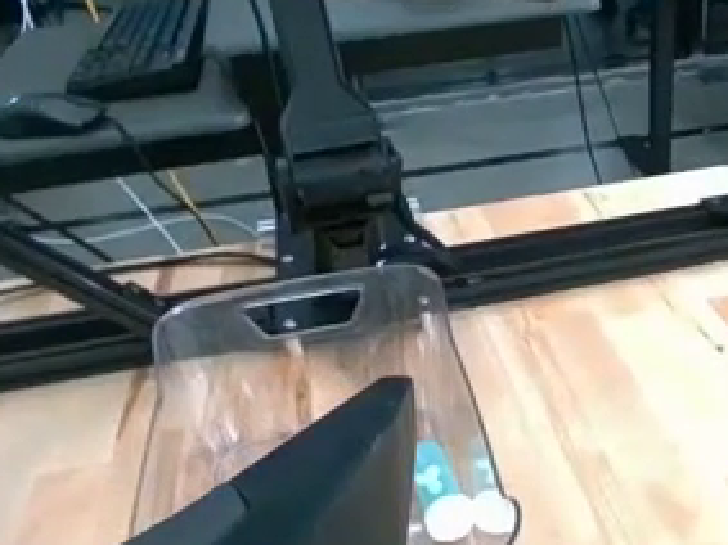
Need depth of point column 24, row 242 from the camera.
0.631 m.
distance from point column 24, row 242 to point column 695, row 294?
0.501 m.
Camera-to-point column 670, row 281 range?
0.658 m.
